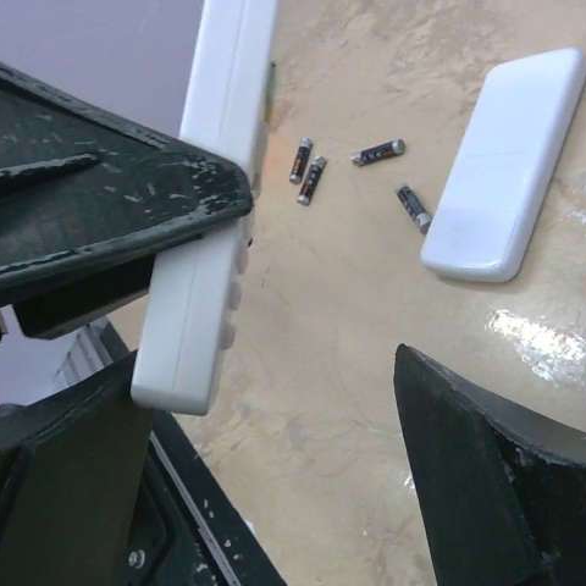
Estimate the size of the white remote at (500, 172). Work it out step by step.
Actual span ~ 13.4 cm
Endpoints: (464, 278), (542, 53)
Apparent span = sqrt((542 - 464)**2 + (278 - 53)**2) = 238 px
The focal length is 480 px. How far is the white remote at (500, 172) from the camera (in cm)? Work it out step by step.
Distance from the camera = focal length * actual span / apparent span = 480 * 13.4 / 238 = 27.0 cm
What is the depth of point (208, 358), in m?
0.11
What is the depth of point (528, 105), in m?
0.26
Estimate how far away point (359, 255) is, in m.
0.33
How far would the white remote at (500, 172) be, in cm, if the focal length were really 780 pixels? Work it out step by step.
Distance from the camera = focal length * actual span / apparent span = 780 * 13.4 / 238 = 43.9 cm
